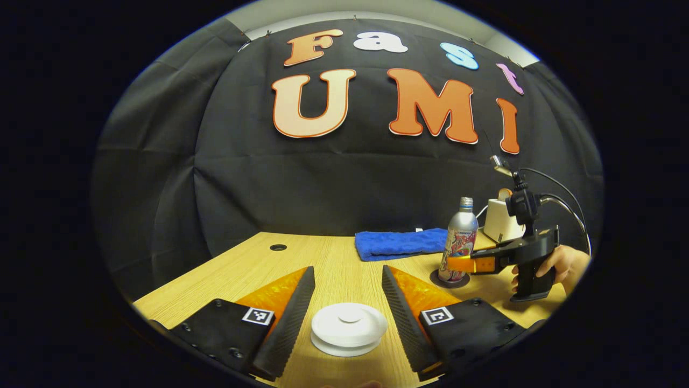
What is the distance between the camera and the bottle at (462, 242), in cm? 25.1 cm.
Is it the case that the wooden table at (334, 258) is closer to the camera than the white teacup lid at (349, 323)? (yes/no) No.
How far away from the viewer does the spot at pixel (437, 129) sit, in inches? The depth is 19.4 in.
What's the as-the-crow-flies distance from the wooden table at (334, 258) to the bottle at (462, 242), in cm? About 32.1 cm, straight-line.
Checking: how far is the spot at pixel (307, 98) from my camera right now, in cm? The depth is 52.3 cm.
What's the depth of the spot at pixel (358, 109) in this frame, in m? About 0.515 m from the camera.
